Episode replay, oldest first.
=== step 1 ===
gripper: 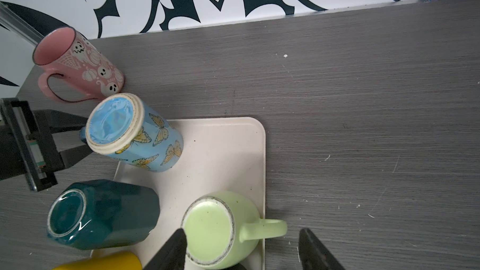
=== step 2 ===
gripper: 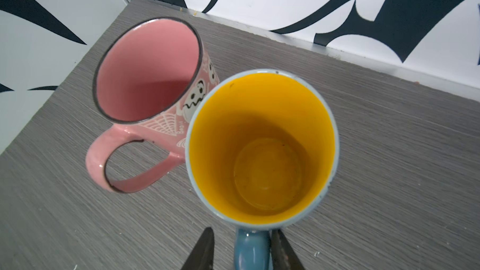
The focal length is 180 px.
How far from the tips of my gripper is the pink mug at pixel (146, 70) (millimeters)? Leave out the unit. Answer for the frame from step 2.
152
